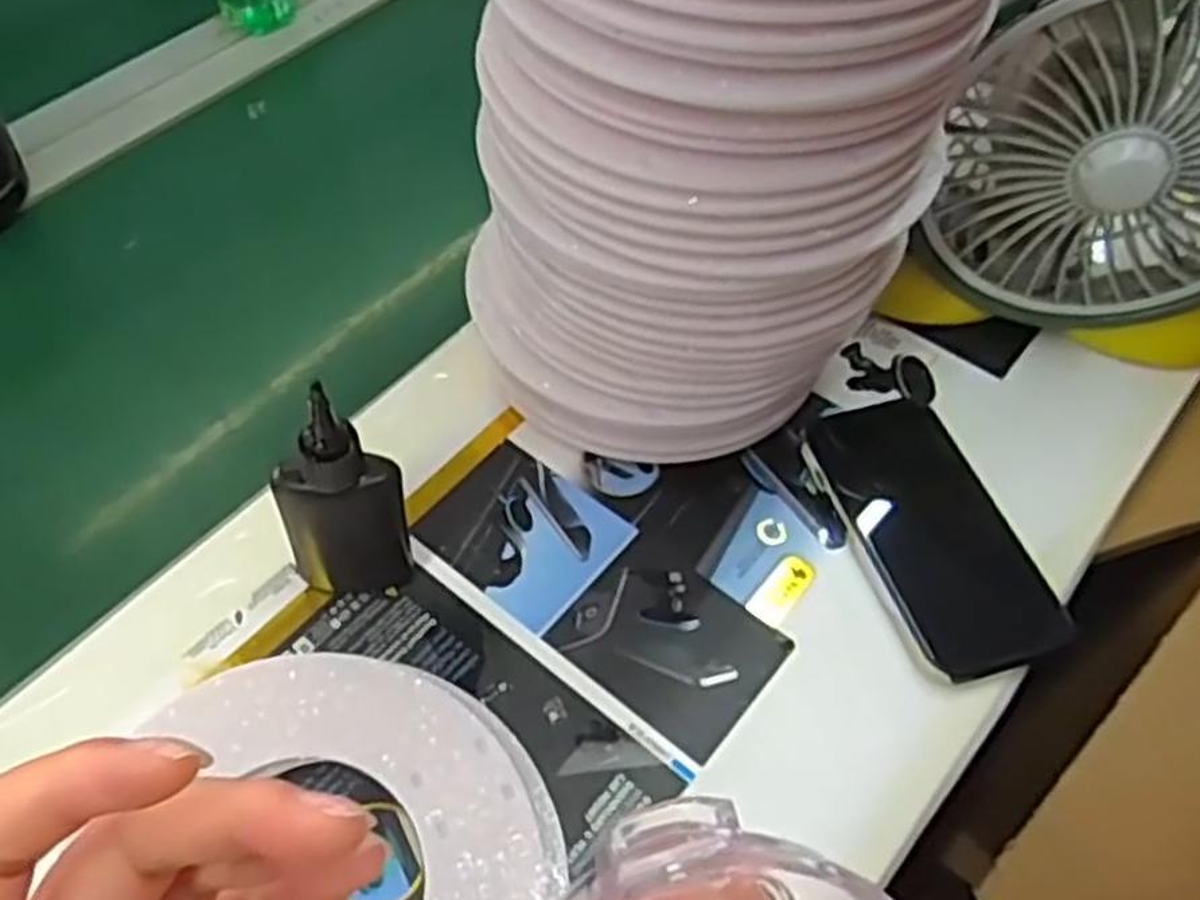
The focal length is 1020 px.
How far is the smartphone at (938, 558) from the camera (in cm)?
51.6
